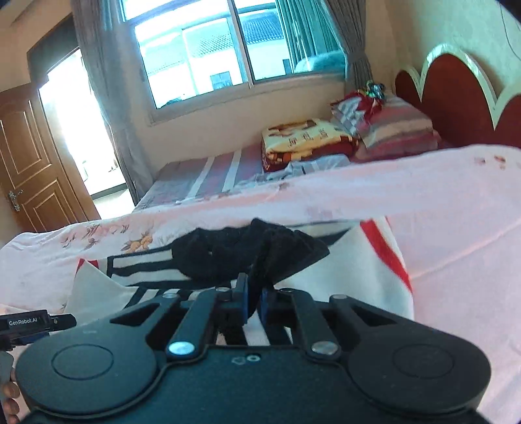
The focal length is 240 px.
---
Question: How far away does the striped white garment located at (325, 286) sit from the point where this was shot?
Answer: 22.4 cm

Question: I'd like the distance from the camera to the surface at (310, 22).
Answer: 220.5 cm

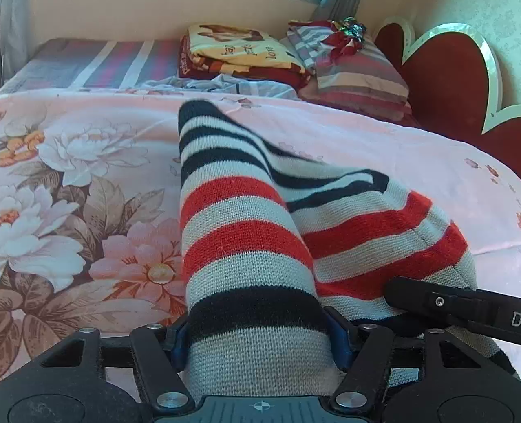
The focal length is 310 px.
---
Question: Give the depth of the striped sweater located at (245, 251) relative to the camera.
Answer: 13.1 cm

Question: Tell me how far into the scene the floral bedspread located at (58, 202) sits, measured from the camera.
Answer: 21.1 cm

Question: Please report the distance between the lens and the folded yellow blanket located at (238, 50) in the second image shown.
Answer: 112.0 cm

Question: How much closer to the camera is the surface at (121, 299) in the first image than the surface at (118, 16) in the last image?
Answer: 101.2 cm

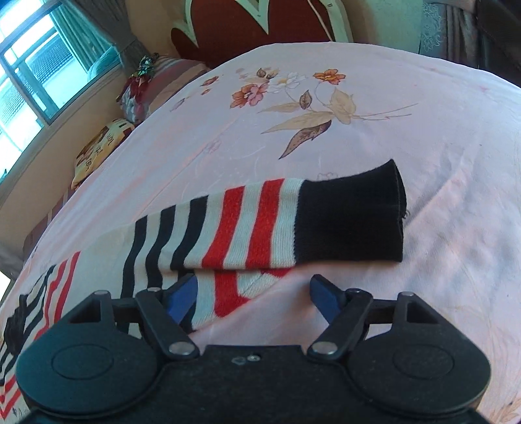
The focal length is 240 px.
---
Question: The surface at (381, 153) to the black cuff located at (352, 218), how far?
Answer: 7.7 cm

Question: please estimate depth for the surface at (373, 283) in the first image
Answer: 20.5 cm

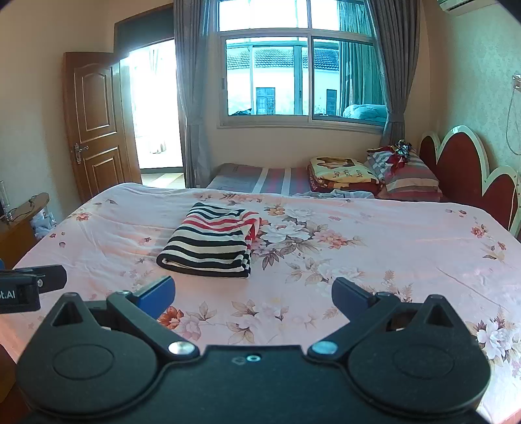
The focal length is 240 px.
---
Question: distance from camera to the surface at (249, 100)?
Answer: 221.0 cm

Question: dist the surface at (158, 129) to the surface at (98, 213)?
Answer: 340.2 cm

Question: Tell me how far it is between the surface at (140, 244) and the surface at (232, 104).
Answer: 201.4 cm

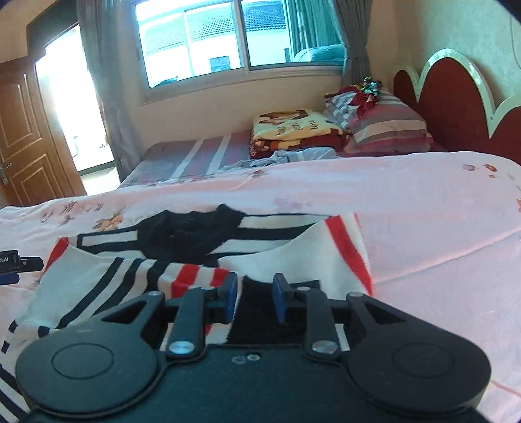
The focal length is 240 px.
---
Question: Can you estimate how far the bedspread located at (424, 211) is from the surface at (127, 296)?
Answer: 39.4 cm

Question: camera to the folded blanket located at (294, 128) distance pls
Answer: 119.4 cm

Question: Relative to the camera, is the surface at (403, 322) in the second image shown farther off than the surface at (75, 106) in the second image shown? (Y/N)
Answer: N

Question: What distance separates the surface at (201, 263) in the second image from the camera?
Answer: 13.3 cm

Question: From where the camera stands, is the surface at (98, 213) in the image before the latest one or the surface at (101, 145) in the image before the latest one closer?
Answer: The surface at (98, 213) in the image before the latest one

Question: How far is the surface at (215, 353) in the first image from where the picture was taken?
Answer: 5.7 cm

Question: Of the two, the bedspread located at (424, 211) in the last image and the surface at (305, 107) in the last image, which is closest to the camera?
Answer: The bedspread located at (424, 211) in the last image

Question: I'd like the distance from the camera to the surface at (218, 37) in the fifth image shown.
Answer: 148.9 cm

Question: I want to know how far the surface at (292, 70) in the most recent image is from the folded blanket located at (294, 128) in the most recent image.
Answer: 71.2 cm

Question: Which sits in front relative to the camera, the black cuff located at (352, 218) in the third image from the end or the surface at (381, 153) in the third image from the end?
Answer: The black cuff located at (352, 218) in the third image from the end

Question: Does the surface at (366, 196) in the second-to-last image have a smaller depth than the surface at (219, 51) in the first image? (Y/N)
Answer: Y

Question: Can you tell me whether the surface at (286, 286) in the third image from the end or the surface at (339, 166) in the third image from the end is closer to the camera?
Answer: The surface at (286, 286) in the third image from the end

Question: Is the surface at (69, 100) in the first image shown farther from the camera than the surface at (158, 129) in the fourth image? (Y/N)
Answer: N

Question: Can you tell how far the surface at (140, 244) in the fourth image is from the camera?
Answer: 63.2 cm

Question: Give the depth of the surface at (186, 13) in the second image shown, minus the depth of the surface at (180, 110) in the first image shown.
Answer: -29.9 cm

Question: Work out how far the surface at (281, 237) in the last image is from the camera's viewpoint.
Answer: 28.2 cm

